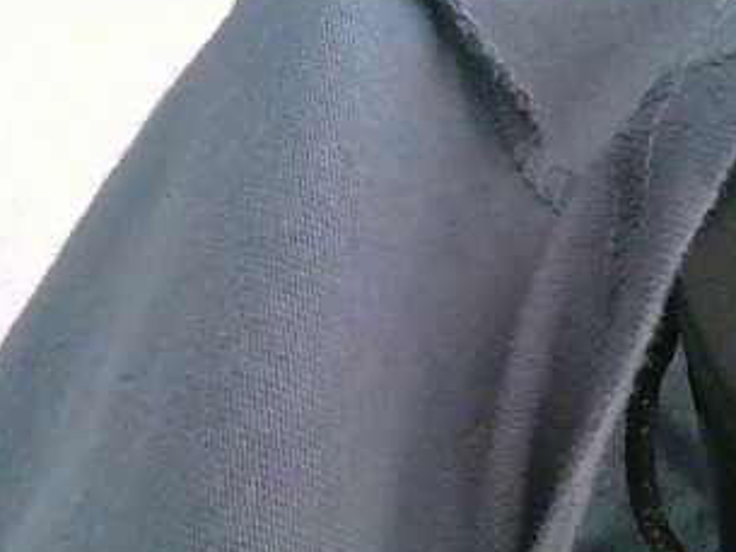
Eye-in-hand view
**Question:** When you look at this picture and think about how far things are from the camera, which would you say is nearer, pixel (15,177) or pixel (720,141)?
**Answer:** Pixel (720,141).

**Question:** Checking: how far is pixel (54,227) from my camera right now? A rough figure will do.
**Answer:** 529 mm.

**Question:** Where along the depth axis is pixel (18,239), counting from the camera? A rough figure will do.
**Answer:** 515 mm.

**Question:** How far does pixel (720,141) sit from pixel (720,242)? A rough figure will do.
**Answer:** 11 mm.

**Question:** What's the depth of pixel (500,509) in this frame? A rough figure will do.
**Answer:** 95 mm.

